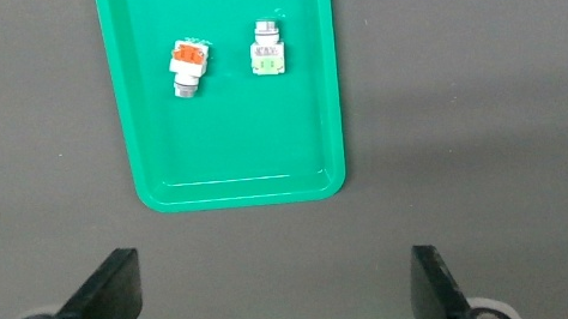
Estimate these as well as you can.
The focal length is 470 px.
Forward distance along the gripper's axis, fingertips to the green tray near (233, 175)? 43 cm
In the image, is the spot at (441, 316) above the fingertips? No
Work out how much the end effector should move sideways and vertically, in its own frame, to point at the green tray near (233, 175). Left by 9 cm, then down by 7 cm
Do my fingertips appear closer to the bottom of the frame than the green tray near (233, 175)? Yes
